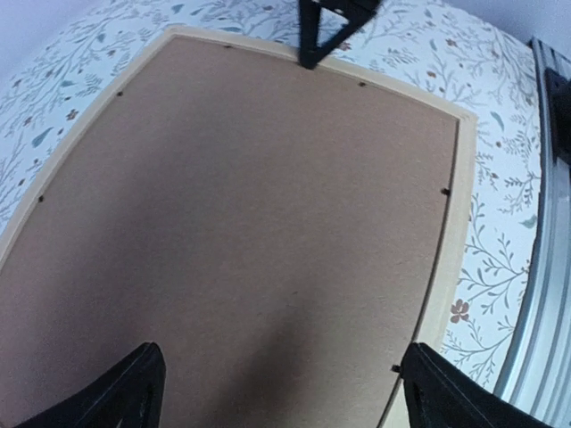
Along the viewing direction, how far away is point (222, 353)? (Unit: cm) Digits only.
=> 16.4
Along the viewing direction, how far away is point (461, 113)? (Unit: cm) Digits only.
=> 24.6
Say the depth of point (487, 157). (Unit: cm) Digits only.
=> 24.5
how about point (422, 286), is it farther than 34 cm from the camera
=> No.
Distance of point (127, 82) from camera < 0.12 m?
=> No.
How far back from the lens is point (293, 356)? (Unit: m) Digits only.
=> 0.164
